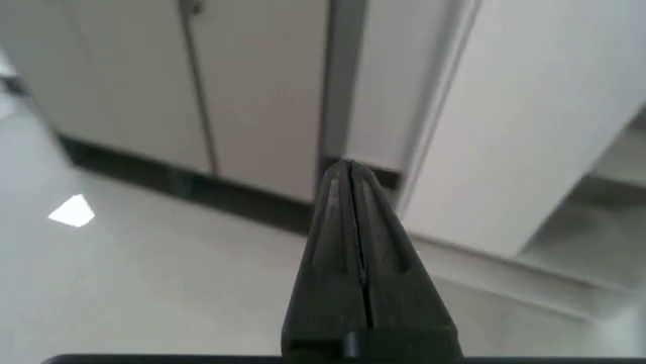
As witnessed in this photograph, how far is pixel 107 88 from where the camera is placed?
0.49 m

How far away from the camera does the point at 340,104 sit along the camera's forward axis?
19.10 inches

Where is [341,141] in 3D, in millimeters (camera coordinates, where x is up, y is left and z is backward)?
(77, -35, -596)

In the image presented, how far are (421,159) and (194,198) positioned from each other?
1.475ft

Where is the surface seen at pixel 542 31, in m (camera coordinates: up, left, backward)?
(0.134, -0.194, -0.288)

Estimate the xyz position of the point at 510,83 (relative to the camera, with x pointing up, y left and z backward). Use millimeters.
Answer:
(100, -187, -325)

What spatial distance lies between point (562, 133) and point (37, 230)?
839 mm

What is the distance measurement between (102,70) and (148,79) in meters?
0.08

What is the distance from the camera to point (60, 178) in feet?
2.25

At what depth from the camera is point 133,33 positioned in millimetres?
408

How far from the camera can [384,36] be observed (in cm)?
51.9

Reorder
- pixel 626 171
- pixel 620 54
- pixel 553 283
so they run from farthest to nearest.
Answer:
pixel 553 283
pixel 626 171
pixel 620 54

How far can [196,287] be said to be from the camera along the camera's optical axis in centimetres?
55.3

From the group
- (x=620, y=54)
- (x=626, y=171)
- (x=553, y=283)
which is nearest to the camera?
(x=620, y=54)

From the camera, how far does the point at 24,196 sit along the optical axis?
65.3 cm

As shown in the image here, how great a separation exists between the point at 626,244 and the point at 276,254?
1.817ft

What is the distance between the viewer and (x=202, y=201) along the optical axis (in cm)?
64.9

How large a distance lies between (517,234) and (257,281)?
0.41m

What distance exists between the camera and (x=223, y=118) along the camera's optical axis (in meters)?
0.47

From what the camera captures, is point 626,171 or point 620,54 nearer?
point 620,54

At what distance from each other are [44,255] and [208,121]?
406mm

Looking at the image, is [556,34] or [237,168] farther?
[237,168]

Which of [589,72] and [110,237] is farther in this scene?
[110,237]
